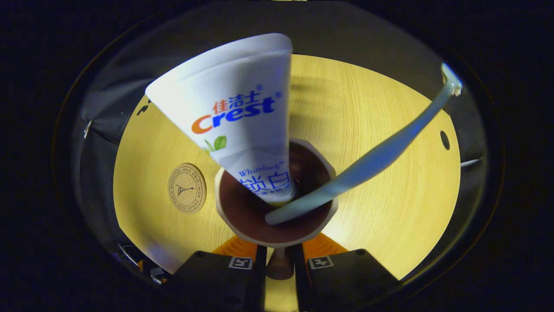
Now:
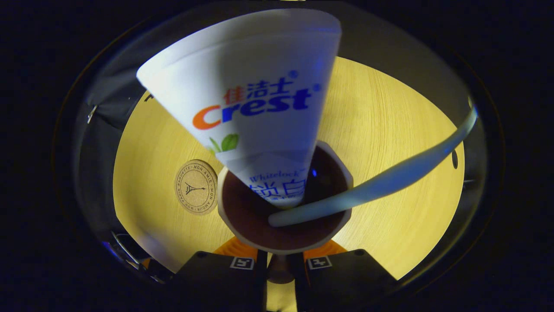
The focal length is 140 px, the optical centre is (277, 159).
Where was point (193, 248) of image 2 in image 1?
[190, 247]
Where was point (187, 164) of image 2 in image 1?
[177, 168]
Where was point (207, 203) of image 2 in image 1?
[196, 201]
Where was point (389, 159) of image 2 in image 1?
[366, 146]
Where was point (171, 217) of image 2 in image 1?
[167, 219]
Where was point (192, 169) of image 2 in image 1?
[182, 171]
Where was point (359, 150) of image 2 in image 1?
[332, 139]
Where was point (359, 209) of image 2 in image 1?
[340, 197]
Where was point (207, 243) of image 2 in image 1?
[199, 241]
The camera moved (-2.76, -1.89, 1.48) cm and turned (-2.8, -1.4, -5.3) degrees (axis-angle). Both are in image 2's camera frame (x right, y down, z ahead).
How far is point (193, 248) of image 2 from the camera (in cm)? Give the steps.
Match in image 1: (190, 247)
Lens distortion: too large to triangulate
Estimated depth ≈ 17.7 cm
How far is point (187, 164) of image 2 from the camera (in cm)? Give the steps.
Match in image 1: (177, 168)
Lens distortion: too large to triangulate
Estimated depth ≈ 20.2 cm
